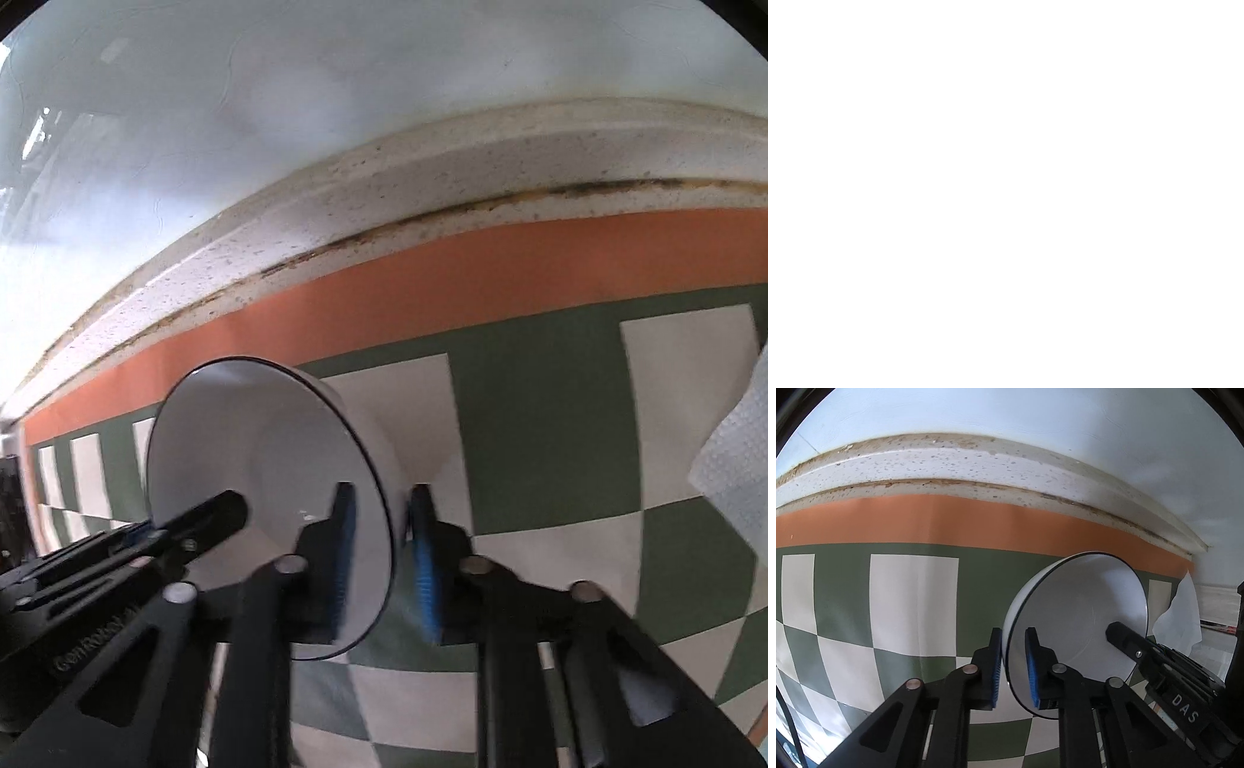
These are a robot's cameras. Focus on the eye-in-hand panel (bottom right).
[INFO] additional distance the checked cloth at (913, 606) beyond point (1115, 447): 44 mm
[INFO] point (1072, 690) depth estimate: 60 mm
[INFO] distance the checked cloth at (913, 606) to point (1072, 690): 120 mm
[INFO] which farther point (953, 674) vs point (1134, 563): point (1134, 563)
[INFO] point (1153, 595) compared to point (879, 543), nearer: point (879, 543)
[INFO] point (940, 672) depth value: 132 mm
